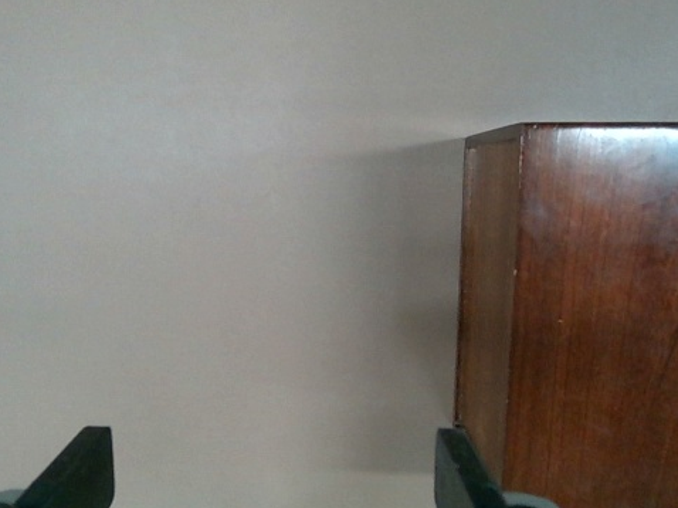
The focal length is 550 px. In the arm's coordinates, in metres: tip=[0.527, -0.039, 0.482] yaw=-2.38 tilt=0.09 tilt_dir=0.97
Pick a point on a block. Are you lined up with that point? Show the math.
Block: pixel (607, 386)
Spot straight below the gripper: (334, 259)
Offset right in the picture ≈ 0.222 m
Offset up in the picture ≈ -0.076 m
Picture right, in the arm's axes = (cos(yaw), sin(yaw)) = (cos(-2.38), sin(-2.38)) = (-0.724, -0.690)
Picture up, in the arm's axes = (-sin(yaw), cos(yaw)) = (0.690, -0.724)
Move = offset right × picture right + offset up × picture up = 0.222 × (-0.724, -0.690) + (-0.076) × (0.690, -0.724) = (-0.213, -0.098) m
Goal = tip + move = (0.527, -0.039) + (-0.213, -0.098) = (0.314, -0.137) m
Length of the move = √((-0.213)² + (-0.098)²) = 0.234 m
Lined up (within 0.02 m)? 0.234 ≥ 0.02, so no
